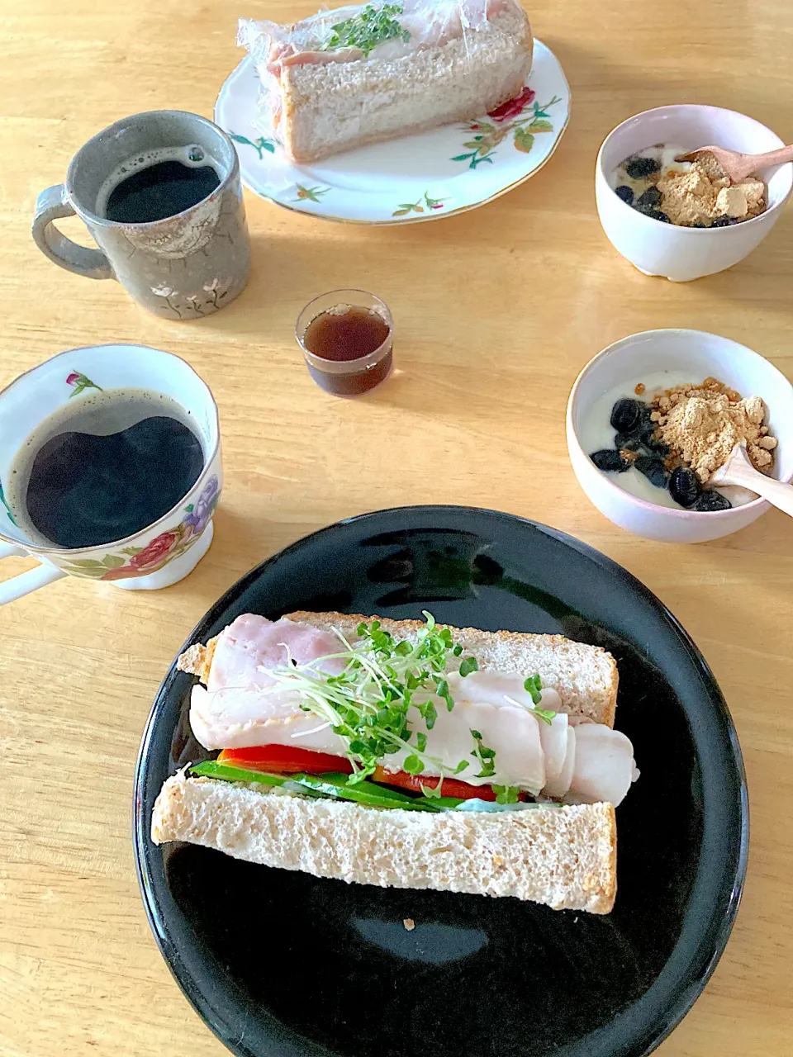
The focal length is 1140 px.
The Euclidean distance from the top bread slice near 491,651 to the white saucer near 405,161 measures 27 cm.
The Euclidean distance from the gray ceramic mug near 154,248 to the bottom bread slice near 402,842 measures 27 cm.
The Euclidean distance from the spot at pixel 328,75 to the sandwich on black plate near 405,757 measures 34 cm.
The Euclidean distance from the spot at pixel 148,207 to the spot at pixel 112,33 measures 22 cm.
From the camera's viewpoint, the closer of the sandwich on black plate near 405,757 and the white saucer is the sandwich on black plate.
